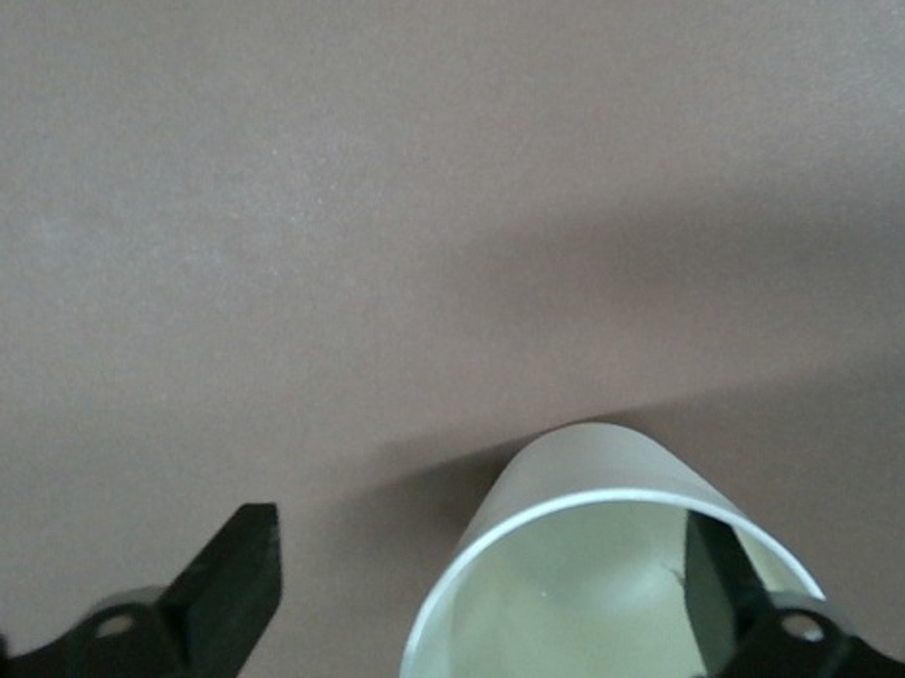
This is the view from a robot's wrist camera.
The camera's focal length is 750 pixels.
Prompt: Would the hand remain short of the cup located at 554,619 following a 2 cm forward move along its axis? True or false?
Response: true

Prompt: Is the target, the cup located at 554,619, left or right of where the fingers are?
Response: I'd say right.

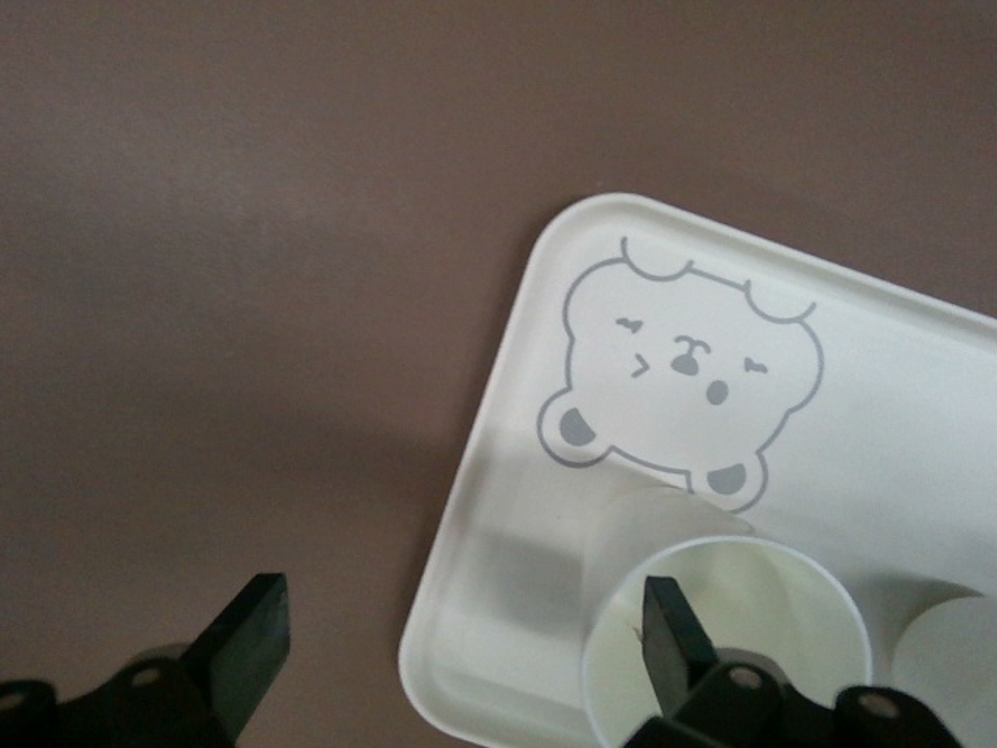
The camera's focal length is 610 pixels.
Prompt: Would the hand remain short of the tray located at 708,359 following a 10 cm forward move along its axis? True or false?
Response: false

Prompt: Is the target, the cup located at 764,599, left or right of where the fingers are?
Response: I'd say right.

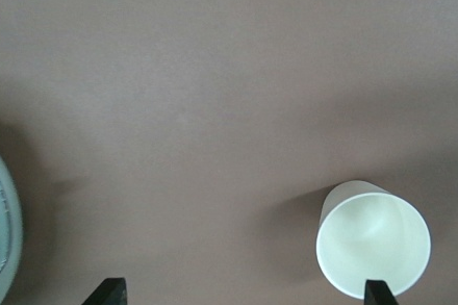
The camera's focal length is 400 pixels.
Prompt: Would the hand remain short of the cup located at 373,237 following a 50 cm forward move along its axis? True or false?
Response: false

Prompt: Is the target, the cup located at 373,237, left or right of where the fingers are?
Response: I'd say right.

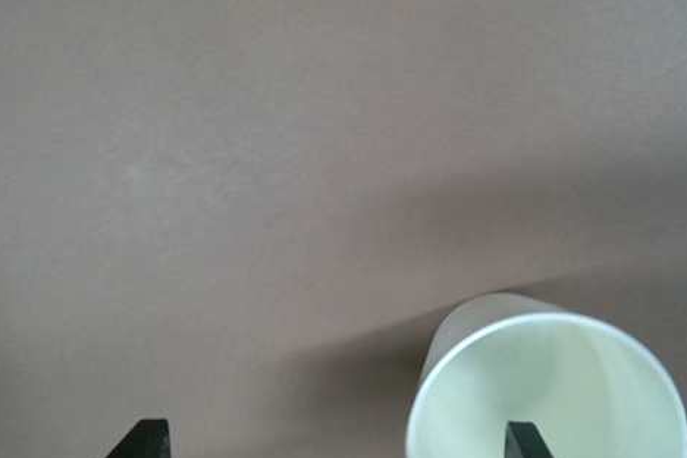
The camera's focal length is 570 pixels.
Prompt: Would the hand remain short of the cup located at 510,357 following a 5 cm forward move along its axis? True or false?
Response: true

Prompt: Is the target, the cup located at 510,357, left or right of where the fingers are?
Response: I'd say right.

